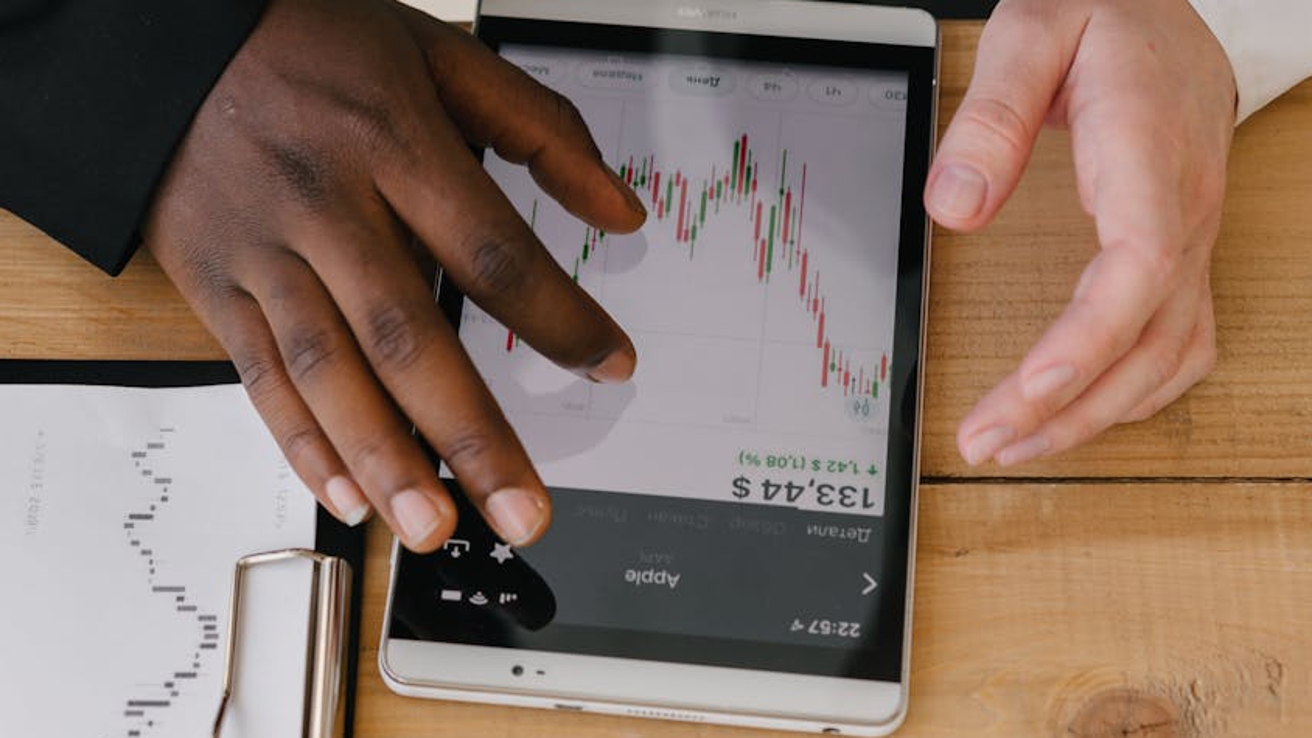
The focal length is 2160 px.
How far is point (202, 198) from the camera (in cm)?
54.9
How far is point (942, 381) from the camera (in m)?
0.57
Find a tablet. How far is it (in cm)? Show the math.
Location: (720, 387)
Endpoints: (649, 715), (773, 0)
Size in the image = √((773 − 649)² + (715 − 0)²) = 726 px
Actual size ≈ 18.8 cm
Distance from the camera = focal length × actual size / size in the image = 2160 × 18.8 / 726 = 55.9 cm
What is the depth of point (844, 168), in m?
0.58
